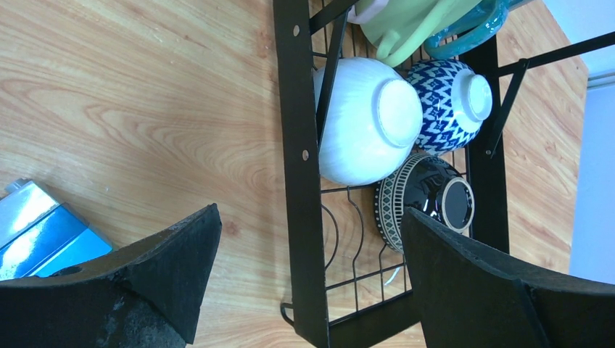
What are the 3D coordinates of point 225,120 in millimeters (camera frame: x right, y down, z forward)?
(-74, -47, 263)

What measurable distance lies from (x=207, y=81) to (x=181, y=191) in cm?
9.2

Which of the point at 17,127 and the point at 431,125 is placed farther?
the point at 431,125

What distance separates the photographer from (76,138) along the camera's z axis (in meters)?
0.207

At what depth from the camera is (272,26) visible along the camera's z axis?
290 millimetres

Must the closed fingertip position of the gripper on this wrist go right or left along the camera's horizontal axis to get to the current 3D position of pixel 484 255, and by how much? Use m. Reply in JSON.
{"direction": "right", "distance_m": 0.051}

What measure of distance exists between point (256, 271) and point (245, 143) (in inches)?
4.46

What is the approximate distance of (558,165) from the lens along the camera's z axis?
0.652 m

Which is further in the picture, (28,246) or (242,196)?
(242,196)

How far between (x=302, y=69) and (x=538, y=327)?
0.689ft

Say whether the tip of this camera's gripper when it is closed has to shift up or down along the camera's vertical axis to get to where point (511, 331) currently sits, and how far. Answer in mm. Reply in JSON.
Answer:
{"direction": "down", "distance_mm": 17}

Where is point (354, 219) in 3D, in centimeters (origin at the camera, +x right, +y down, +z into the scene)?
(4.4, 4.6, 33.9)

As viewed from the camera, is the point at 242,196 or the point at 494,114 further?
the point at 494,114

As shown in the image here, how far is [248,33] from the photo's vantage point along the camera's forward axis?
0.908ft

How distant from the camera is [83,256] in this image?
182 mm

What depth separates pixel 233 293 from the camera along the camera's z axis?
264 millimetres

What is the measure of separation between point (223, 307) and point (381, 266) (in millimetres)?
168

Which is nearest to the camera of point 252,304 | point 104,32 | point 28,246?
point 28,246

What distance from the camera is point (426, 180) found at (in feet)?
0.971

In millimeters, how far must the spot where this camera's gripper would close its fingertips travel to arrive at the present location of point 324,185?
167

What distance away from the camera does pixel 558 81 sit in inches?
26.19

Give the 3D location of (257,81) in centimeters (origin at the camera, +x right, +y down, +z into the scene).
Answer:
(-5.0, -8.6, 28.1)

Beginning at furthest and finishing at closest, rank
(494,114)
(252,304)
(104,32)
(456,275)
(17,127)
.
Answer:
(494,114) > (252,304) > (104,32) > (17,127) > (456,275)

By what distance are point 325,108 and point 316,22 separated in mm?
63

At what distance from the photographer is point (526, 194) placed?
1.860ft

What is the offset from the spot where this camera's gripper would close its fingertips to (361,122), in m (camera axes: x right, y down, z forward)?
(0.038, -0.059, 0.089)

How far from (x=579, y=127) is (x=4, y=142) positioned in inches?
38.54
